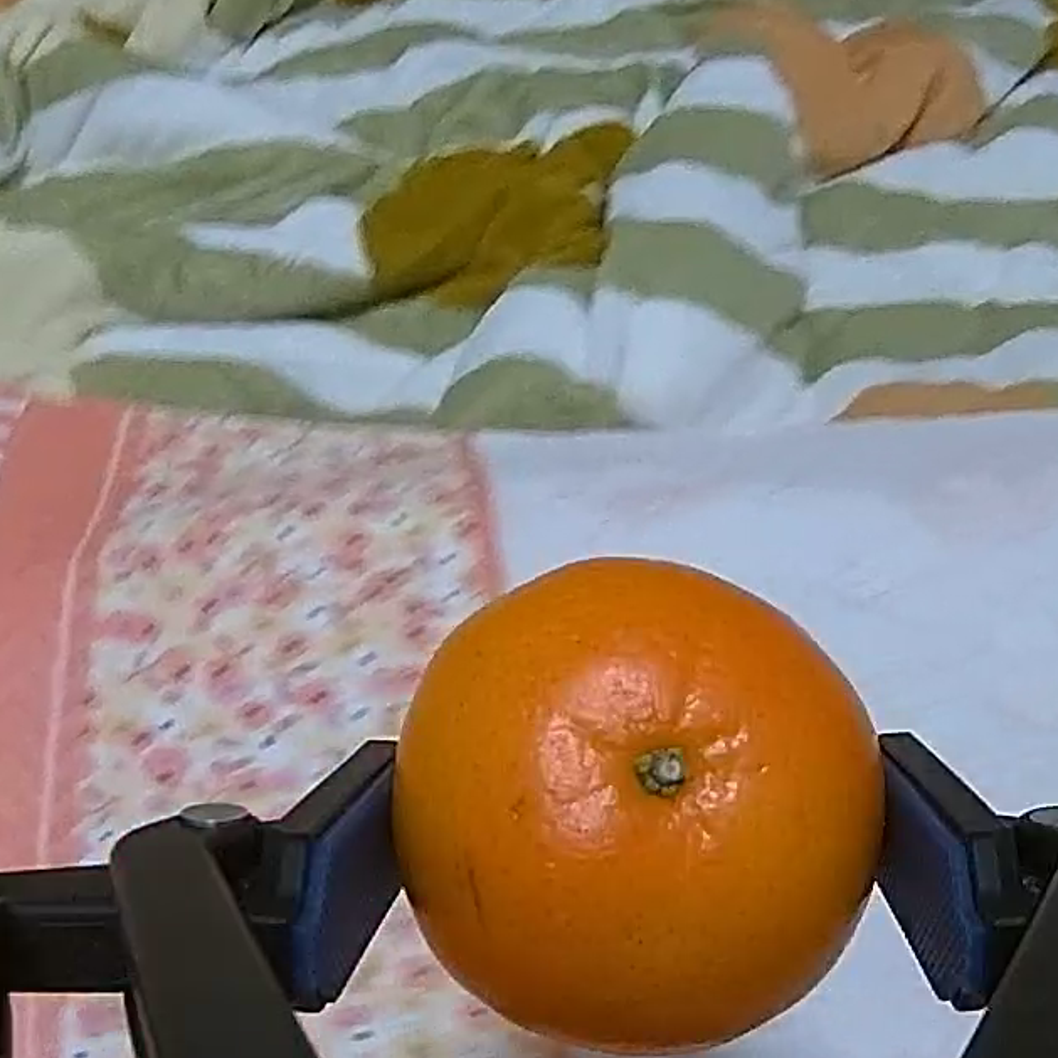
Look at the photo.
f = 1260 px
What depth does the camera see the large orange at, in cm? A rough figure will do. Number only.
12
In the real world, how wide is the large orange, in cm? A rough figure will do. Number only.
5
